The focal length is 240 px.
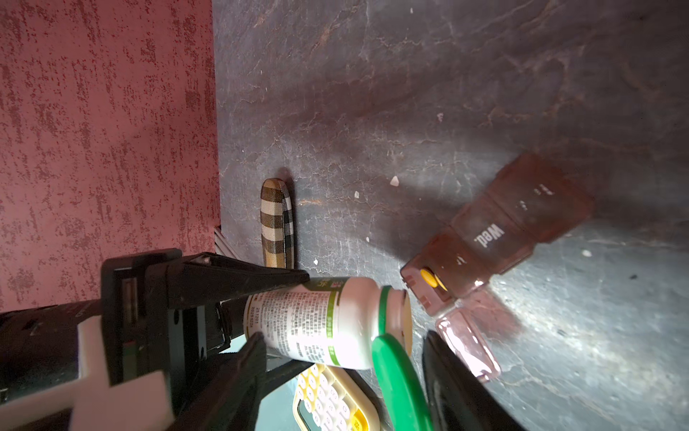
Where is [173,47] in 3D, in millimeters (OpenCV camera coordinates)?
(-362, -329, 524)

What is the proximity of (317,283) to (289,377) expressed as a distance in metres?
0.056

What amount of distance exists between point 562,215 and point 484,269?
4.7cm

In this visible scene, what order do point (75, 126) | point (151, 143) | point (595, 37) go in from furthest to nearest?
point (151, 143) > point (75, 126) > point (595, 37)

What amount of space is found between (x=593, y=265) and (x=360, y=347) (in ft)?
0.423

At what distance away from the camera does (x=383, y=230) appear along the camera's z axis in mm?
228

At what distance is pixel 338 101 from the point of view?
254 millimetres

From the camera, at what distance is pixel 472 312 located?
0.175 m

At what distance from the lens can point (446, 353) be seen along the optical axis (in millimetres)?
79

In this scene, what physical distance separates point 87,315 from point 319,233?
209 mm

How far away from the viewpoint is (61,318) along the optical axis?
12.7cm

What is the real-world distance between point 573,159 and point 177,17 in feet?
2.328

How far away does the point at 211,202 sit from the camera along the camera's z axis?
655 mm

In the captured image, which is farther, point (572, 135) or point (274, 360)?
point (274, 360)

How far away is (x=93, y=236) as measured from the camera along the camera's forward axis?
51.6 centimetres

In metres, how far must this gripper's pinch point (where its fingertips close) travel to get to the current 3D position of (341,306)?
0.043

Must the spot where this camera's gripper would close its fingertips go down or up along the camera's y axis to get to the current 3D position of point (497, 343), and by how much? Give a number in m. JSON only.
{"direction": "down", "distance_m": 0.035}

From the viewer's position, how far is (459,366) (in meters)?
0.073

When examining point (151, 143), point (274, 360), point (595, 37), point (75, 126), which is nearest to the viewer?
point (595, 37)

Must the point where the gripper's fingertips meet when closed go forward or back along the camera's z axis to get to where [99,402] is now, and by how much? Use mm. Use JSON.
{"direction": "back", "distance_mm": 27}

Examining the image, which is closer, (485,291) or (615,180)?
(615,180)

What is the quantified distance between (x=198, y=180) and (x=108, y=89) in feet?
0.751

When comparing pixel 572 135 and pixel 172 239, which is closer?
pixel 572 135

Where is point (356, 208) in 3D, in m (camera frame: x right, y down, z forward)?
(0.016, -0.001, 0.251)

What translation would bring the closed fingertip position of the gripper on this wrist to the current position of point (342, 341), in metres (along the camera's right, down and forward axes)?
(0.002, 0.017, 0.039)

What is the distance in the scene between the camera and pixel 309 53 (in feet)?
0.916

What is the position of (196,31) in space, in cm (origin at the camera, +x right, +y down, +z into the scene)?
(-32.4, -37.4, 54.3)
